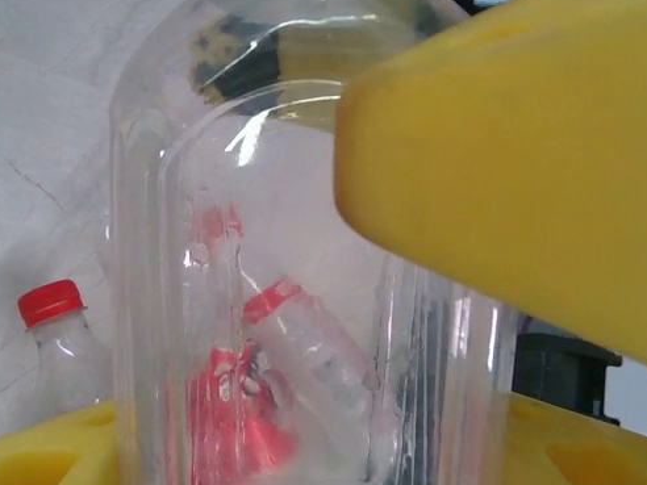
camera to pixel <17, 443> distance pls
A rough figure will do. Approximately 70mm.
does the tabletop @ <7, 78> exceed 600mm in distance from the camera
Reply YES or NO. NO.
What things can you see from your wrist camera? I can see a clear plastic container in my yellow gripper, a red-capped clear bottle, and some red and clear items seen through the container, all over a whitish surface.
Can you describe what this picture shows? My yellow gripper fingers are around a clear, ridged plastic container that fills the middle of the view, with red and clear objects visible through it and a clear plastic bottle to the left on a pale surface.
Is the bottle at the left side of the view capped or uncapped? It is capped.
